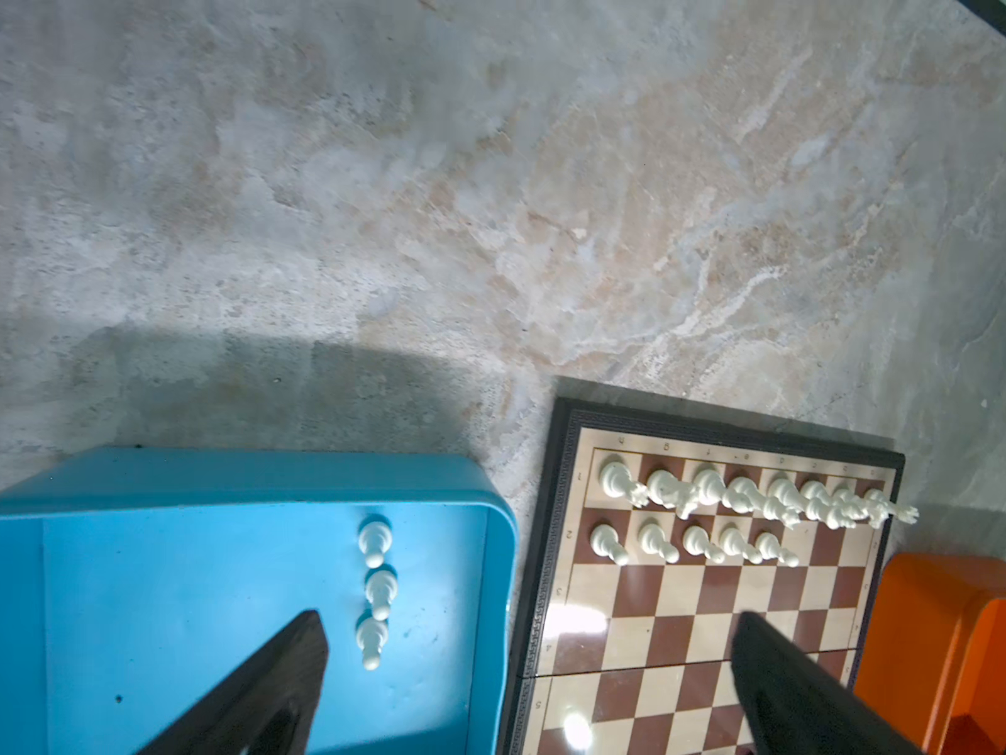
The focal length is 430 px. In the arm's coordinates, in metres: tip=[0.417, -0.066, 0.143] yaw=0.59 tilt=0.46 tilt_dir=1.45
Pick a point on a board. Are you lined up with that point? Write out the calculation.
Board: pixel (622, 680)
Going straight down, the gripper lands at: (461, 498)
Offset right in the image ≈ 0.102 m
Offset up in the image ≈ -0.135 m
Image right, in the arm's axes = (cos(yaw), sin(yaw)) = (cos(0.59), sin(0.59)) = (0.831, 0.556)
Image up, in the arm's axes = (-sin(yaw), cos(yaw)) = (-0.556, 0.831)
Move = offset right · image right + offset up · image up = 0.102 · (0.831, 0.556) + (-0.135) · (-0.556, 0.831) = (0.160, -0.055) m
New position = tip + move = (0.417, -0.066) + (0.160, -0.055) = (0.577, -0.121) m
Length of the move = √(0.160² + (-0.055)²) = 0.169 m
Lined up (within 0.02 m)? 0.169 ≥ 0.02, so no
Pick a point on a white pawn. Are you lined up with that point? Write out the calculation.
White pawn: pixel (697, 546)
Going straight down, the gripper lands at: (461, 498)
Offset right in the image ≈ 0.145 m
Offset up in the image ≈ -0.056 m
Image right, in the arm's axes = (cos(yaw), sin(yaw)) = (cos(0.59), sin(0.59)) = (0.831, 0.556)
Image up, in the arm's axes = (-sin(yaw), cos(yaw)) = (-0.556, 0.831)
Move = offset right · image right + offset up · image up = 0.145 · (0.831, 0.556) + (-0.056) · (-0.556, 0.831) = (0.152, 0.034) m
New position = tip + move = (0.417, -0.066) + (0.152, 0.034) = (0.569, -0.032) m
Length of the move = √(0.152² + 0.034²) = 0.156 m
Lined up (within 0.02 m)? 0.156 ≥ 0.02, so no
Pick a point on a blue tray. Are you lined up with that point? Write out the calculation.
Blue tray: pixel (119, 577)
Going straight down, the gripper lands at: (461, 498)
Offset right in the image ≈ -0.138 m
Offset up in the image ≈ -0.035 m
Image right, in the arm's axes = (cos(yaw), sin(yaw)) = (cos(0.59), sin(0.59)) = (0.831, 0.556)
Image up, in the arm's axes = (-sin(yaw), cos(yaw)) = (-0.556, 0.831)
Move = offset right · image right + offset up · image up = -0.138 · (0.831, 0.556) + (-0.035) · (-0.556, 0.831) = (-0.095, -0.106) m
New position = tip + move = (0.417, -0.066) + (-0.095, -0.106) = (0.322, -0.172) m
Length of the move = √((-0.095)² + (-0.106)²) = 0.142 m
Lined up (within 0.02 m)? 0.142 ≥ 0.02, so no
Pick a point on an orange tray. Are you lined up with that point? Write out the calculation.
Orange tray: pixel (953, 606)
Going straight down, the gripper lands at: (461, 498)
Offset right in the image ≈ 0.360 m
Offset up in the image ≈ -0.124 m
Image right, in the arm's axes = (cos(yaw), sin(yaw)) = (cos(0.59), sin(0.59)) = (0.831, 0.556)
Image up, in the arm's axes = (-sin(yaw), cos(yaw)) = (-0.556, 0.831)
Move = offset right · image right + offset up · image up = 0.360 · (0.831, 0.556) + (-0.124) · (-0.556, 0.831) = (0.368, 0.097) m
New position = tip + move = (0.417, -0.066) + (0.368, 0.097) = (0.785, 0.031) m
Length of the move = √(0.368² + 0.097²) = 0.381 m
Lined up (within 0.02 m)? 0.381 ≥ 0.02, so no
